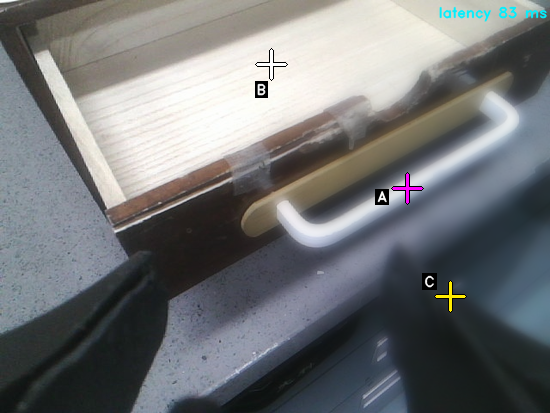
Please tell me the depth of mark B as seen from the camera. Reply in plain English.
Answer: The depth of mark B is 349 mm.
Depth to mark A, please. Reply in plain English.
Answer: The camera depth at mark A is 222 mm.
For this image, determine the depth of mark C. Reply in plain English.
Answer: The camera depth at mark C is 88 mm.
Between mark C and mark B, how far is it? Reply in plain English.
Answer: The 3D distance between mark B and mark C comes to 292 mm.
